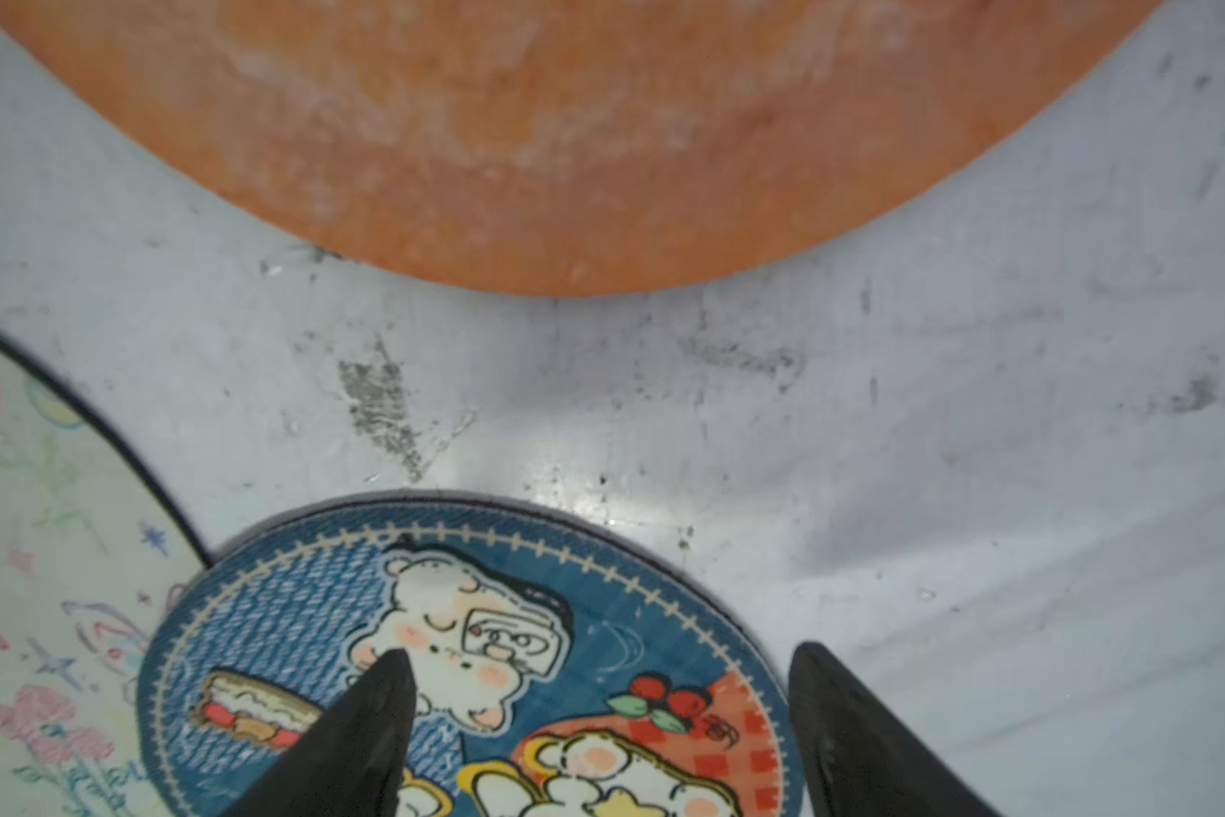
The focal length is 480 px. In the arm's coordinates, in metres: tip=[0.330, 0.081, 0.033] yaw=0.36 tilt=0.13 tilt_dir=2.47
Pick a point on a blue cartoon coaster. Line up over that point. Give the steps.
Blue cartoon coaster: pixel (603, 710)
Going straight down, the gripper lands at: (606, 601)
Error right in the image ≈ -0.001 m
Error up in the image ≈ -0.035 m
Image right, in the arm's axes = (cos(yaw), sin(yaw)) = (cos(0.36), sin(0.36)) = (0.936, 0.352)
Image up, in the arm's axes = (-sin(yaw), cos(yaw)) = (-0.352, 0.936)
Move = error right × image right + error up × image up = -0.001 × (0.936, 0.352) + (-0.035) × (-0.352, 0.936) = (0.011, -0.033) m
Goal = tip + move = (0.330, 0.081) + (0.011, -0.033) = (0.341, 0.048) m
Distance to move = √(0.011² + (-0.033)²) = 0.035 m
Lined up before moving (within 0.02 m)? 0.035 ≥ 0.02, so no
